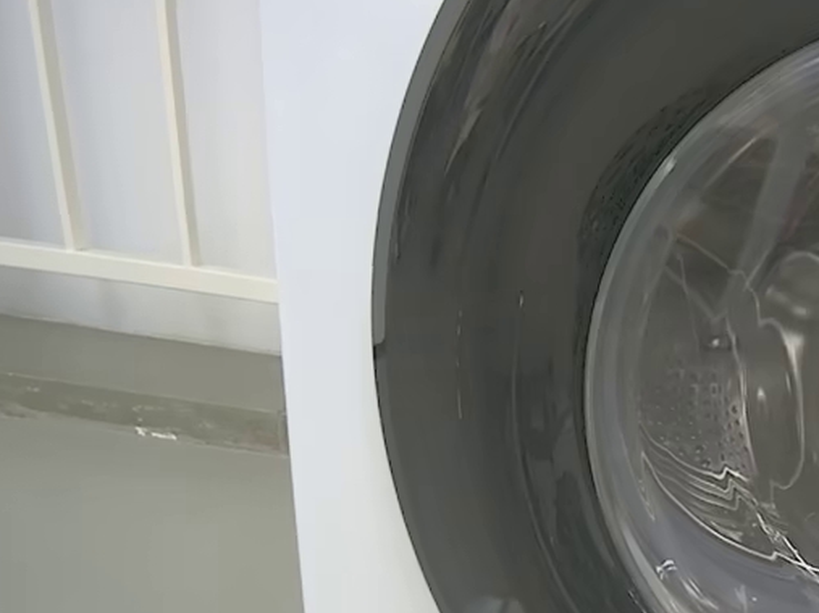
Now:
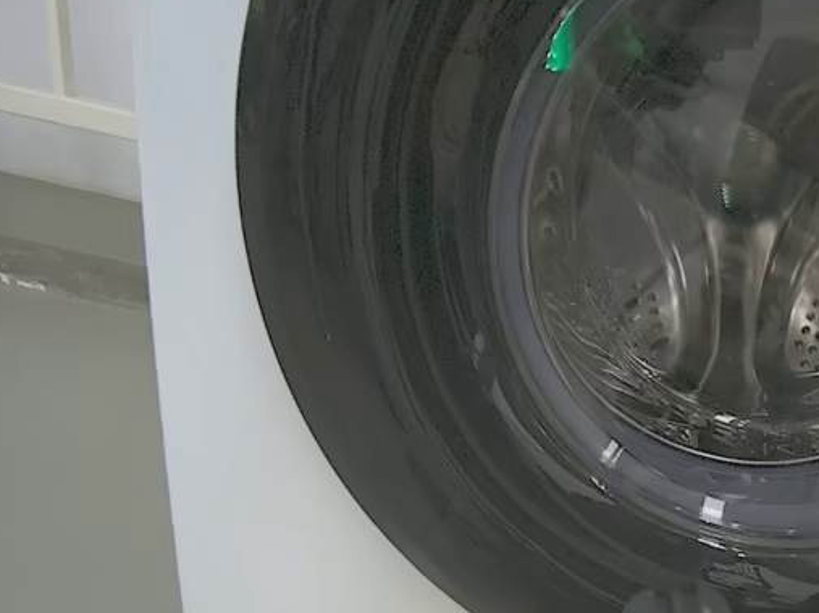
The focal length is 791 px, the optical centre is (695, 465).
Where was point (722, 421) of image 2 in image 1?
[809, 523]
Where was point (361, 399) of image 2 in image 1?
[474, 532]
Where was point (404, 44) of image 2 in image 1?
[502, 212]
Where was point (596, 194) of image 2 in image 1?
[680, 322]
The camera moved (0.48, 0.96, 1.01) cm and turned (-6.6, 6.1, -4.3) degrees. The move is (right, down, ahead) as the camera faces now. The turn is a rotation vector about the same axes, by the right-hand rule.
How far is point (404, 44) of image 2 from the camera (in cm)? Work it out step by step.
In image 1: (502, 212)
Lens distortion: too large to triangulate
Depth ≈ 28.5 cm
